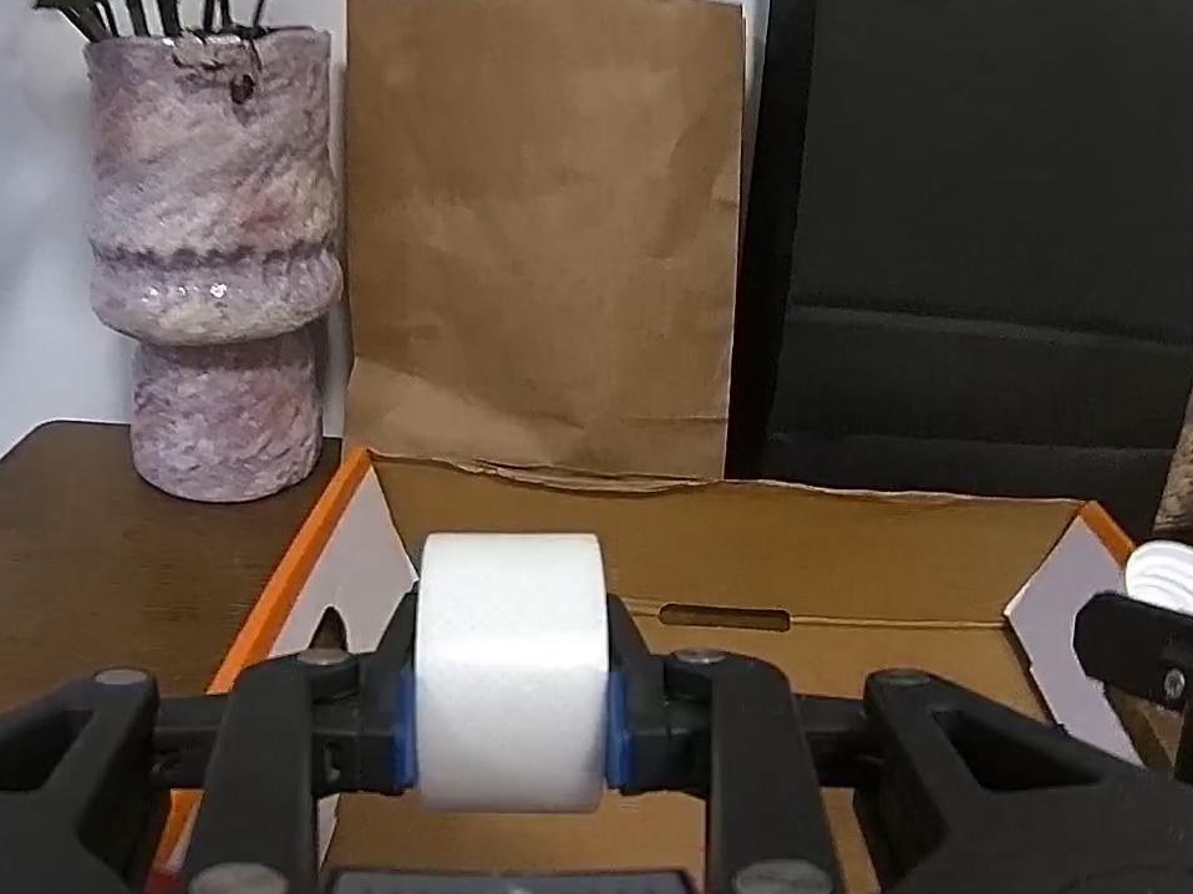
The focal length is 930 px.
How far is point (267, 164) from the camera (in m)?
0.415
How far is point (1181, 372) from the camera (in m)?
0.417
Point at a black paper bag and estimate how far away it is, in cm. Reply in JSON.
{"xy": [1000, 116], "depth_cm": 38.6}
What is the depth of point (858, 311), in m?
0.422
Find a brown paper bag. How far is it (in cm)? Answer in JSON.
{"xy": [543, 150], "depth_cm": 45.3}
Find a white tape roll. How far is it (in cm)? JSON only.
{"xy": [508, 610], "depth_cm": 11.6}
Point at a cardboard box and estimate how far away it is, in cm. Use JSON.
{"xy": [841, 588], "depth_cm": 39.1}
